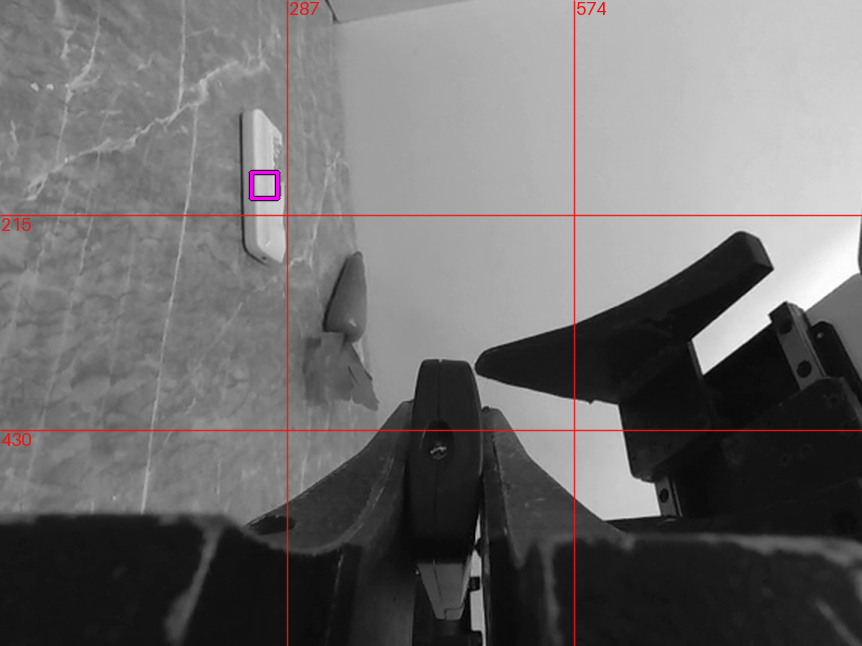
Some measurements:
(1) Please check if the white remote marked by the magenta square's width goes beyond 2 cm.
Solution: Yes.
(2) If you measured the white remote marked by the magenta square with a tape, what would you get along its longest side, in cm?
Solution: Roughly 13.5 cm.
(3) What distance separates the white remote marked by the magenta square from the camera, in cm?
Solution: Roughly 50.0 cm.
